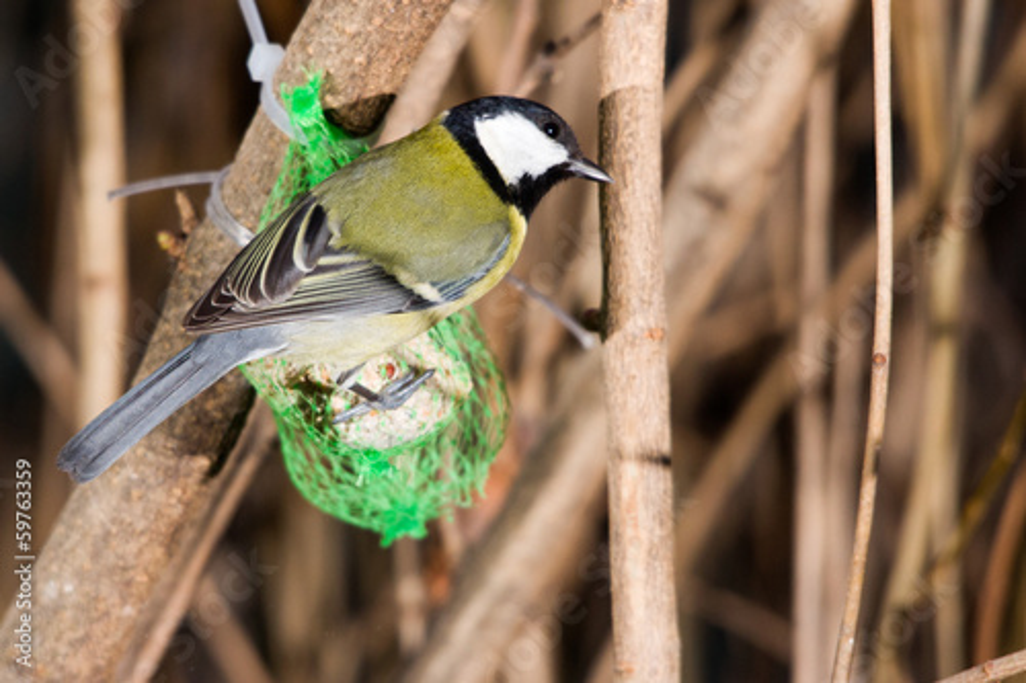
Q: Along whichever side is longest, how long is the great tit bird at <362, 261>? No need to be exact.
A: about 127 mm
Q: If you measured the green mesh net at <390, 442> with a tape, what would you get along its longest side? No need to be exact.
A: about 105 mm
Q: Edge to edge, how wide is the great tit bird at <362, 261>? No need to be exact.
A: about 45 mm
